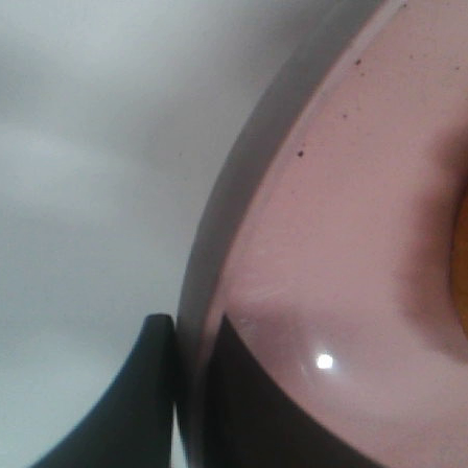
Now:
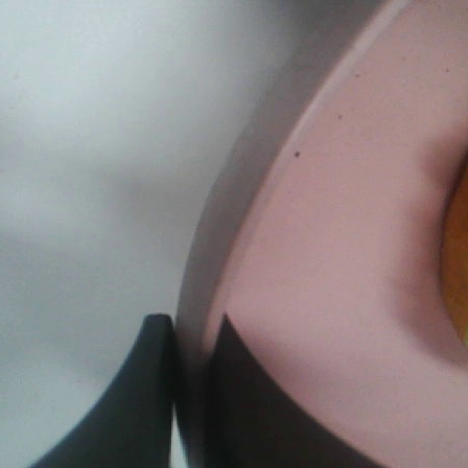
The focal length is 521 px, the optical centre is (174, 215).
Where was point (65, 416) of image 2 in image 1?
[296, 220]
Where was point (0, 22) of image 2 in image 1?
out of view
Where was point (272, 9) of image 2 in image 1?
out of view
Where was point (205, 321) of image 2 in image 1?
moved
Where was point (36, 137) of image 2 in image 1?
out of view
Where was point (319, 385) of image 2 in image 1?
out of view
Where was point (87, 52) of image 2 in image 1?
out of view
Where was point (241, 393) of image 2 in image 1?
on the gripper
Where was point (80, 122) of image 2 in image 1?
out of view
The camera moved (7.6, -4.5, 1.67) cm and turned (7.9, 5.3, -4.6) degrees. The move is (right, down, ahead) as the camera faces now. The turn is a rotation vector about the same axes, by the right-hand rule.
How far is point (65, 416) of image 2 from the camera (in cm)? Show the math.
Same point in image 1: (296, 220)
Lens distortion: small
With the camera's turn undone = (296, 220) rotated by (-7.9, -5.3, 4.6) degrees = (244, 300)
Parallax in x = 244 - 65 = 179 px
Pixels from centre = 244 - 174 = 70 px
Depth = (focal length · move right - pixels from centre · move ahead) / parallax = (521 · 7.6 - 70 · 1.67) / 179 = (3959.6 - 116.9) / 179 = 3842.7 / 179 = 21.5 cm
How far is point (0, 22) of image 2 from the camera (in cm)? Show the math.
Same point in image 1: out of view, so can't triangulate
Depth by eye ≈ 14.5 cm
